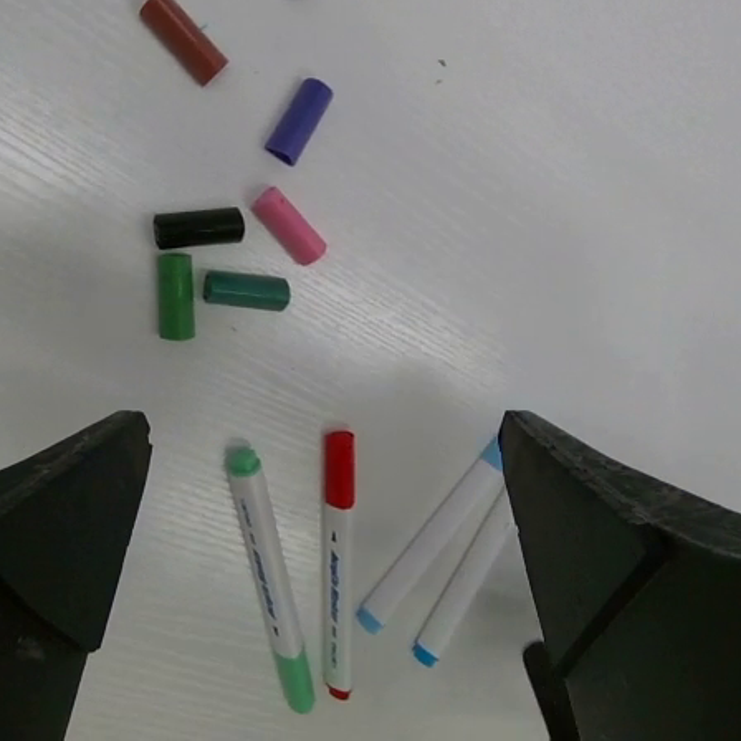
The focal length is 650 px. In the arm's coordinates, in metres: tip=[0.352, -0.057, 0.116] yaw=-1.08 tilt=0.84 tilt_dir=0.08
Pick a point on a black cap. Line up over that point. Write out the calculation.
Black cap: pixel (205, 227)
Where the gripper would land: (222, 361)
Gap right in the picture ≈ -0.006 m
Gap up in the picture ≈ 0.050 m
Picture right, in the arm's axes = (cos(yaw), sin(yaw)) = (cos(-1.08), sin(-1.08)) = (0.471, -0.882)
Picture up, in the arm's axes = (-sin(yaw), cos(yaw)) = (0.882, 0.471)
Move = gap right × picture right + gap up × picture up = -0.006 × (0.471, -0.882) + 0.050 × (0.882, 0.471) = (0.041, 0.029) m
Target = tip + move = (0.352, -0.057) + (0.041, 0.029) = (0.393, -0.028) m
Distance to move = √(0.041² + 0.029²) = 0.050 m
Lined up already (within 0.02 m)? 0.050 ≥ 0.02, so no
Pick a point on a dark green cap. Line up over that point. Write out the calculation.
Dark green cap: pixel (239, 290)
Where the gripper would land: (222, 361)
Gap right in the picture ≈ 0.006 m
Gap up in the picture ≈ 0.028 m
Picture right, in the arm's axes = (cos(yaw), sin(yaw)) = (cos(-1.08), sin(-1.08)) = (0.471, -0.882)
Picture up, in the arm's axes = (-sin(yaw), cos(yaw)) = (0.882, 0.471)
Move = gap right × picture right + gap up × picture up = 0.006 × (0.471, -0.882) + 0.028 × (0.882, 0.471) = (0.028, 0.008) m
Target = tip + move = (0.352, -0.057) + (0.028, 0.008) = (0.380, -0.049) m
Distance to move = √(0.028² + 0.008²) = 0.029 m
Lined up already (within 0.02 m)? 0.029 ≥ 0.02, so no
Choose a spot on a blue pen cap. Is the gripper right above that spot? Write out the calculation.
Blue pen cap: pixel (298, 124)
Where the gripper would land: (222, 361)
Gap right in the picture ≈ 0.028 m
Gap up in the picture ≈ 0.086 m
Picture right, in the arm's axes = (cos(yaw), sin(yaw)) = (cos(-1.08), sin(-1.08)) = (0.471, -0.882)
Picture up, in the arm's axes = (-sin(yaw), cos(yaw)) = (0.882, 0.471)
Move = gap right × picture right + gap up × picture up = 0.028 × (0.471, -0.882) + 0.086 × (0.882, 0.471) = (0.089, 0.016) m
Target = tip + move = (0.352, -0.057) + (0.089, 0.016) = (0.441, -0.041) m
Distance to move = √(0.089² + 0.016²) = 0.090 m
Lined up (within 0.02 m)? 0.090 ≥ 0.02, so no
